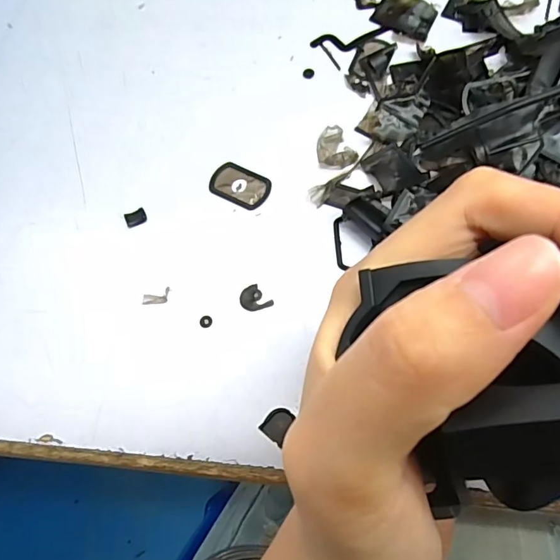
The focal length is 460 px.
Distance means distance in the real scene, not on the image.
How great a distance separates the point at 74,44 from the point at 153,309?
141mm

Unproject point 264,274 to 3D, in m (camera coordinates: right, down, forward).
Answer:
(-0.006, -0.002, 0.176)

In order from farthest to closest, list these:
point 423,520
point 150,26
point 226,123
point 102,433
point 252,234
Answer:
point 150,26 > point 226,123 > point 252,234 > point 102,433 > point 423,520

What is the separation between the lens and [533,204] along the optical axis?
0.097 metres

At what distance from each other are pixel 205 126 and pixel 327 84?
5.8 cm

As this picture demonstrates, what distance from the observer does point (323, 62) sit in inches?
8.37

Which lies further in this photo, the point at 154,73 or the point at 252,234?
the point at 154,73

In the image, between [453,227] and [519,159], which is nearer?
[453,227]

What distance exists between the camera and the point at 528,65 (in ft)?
0.625

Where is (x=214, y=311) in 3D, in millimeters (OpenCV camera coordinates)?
(-25, 12, 171)

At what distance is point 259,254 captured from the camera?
0.179 meters

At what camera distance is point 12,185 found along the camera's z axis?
0.193 m

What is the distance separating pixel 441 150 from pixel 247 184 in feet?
0.264

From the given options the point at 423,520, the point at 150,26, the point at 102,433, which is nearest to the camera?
the point at 423,520

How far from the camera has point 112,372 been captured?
16.3 cm

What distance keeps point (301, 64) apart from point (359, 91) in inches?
1.21

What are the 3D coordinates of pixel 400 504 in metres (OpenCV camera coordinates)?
(0.021, 0.040, 0.080)

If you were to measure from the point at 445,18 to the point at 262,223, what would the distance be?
13.6 cm

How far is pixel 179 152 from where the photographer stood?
0.650ft

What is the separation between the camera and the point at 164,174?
194 millimetres

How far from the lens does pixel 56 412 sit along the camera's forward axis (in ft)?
0.523

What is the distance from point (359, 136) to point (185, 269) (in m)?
0.092

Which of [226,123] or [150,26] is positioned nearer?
[226,123]
